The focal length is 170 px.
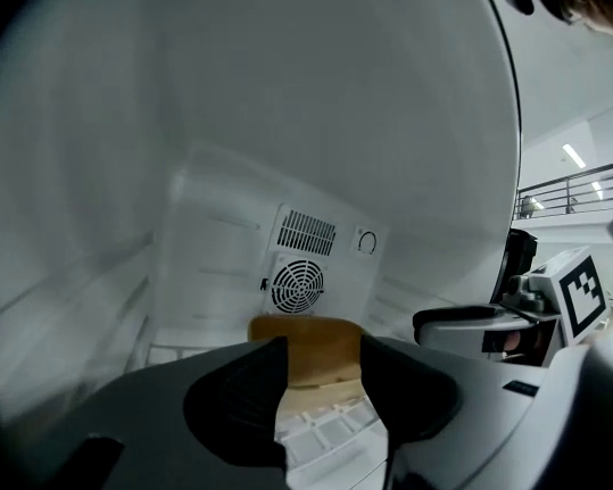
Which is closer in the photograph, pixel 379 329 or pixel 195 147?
pixel 195 147

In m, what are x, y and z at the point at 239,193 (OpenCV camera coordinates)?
(-0.074, -0.056, 0.181)

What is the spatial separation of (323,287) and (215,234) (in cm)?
16.8

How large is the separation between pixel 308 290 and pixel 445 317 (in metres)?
0.169

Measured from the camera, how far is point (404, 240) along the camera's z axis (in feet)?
0.955

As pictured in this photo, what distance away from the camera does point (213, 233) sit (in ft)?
0.574

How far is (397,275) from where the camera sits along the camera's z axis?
28.7 cm

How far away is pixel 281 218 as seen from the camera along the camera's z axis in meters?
0.212

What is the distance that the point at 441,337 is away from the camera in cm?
10.7

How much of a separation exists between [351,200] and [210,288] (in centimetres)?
21.7

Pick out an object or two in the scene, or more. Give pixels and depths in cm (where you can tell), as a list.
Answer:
- tan container (306, 335)
- round fan (297, 285): 22.5 cm
- white shelf (320, 432)

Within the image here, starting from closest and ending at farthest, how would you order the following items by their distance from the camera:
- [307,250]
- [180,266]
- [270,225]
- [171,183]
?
[171,183], [180,266], [270,225], [307,250]

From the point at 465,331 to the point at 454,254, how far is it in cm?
16.6

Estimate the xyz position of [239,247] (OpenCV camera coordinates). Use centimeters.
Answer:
(-7.7, 0.2, 19.3)

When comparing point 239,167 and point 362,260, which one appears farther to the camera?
point 362,260

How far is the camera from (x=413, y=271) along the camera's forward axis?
10.39 inches

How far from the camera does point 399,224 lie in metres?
0.279

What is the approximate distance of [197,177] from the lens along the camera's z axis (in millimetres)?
155
